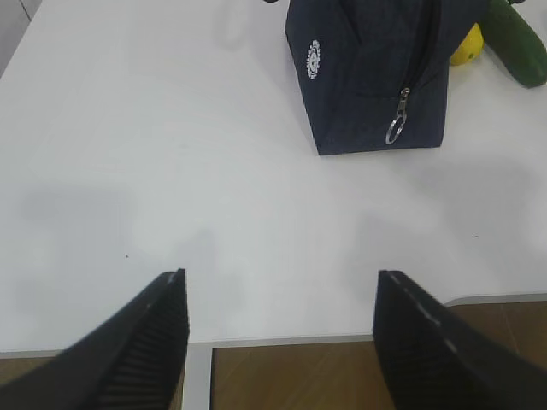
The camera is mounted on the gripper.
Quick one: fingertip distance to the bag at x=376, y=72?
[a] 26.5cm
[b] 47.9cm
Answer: [a] 26.5cm
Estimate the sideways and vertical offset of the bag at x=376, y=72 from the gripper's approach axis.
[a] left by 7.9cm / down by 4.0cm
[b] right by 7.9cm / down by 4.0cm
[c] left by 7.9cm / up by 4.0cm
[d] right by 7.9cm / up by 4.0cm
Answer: [d] right by 7.9cm / up by 4.0cm
